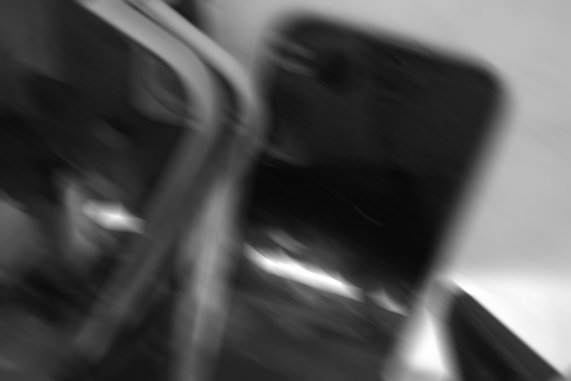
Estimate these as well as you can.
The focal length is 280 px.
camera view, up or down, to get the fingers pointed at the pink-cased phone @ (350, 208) up
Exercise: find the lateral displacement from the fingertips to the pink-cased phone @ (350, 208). right: 0.016 m
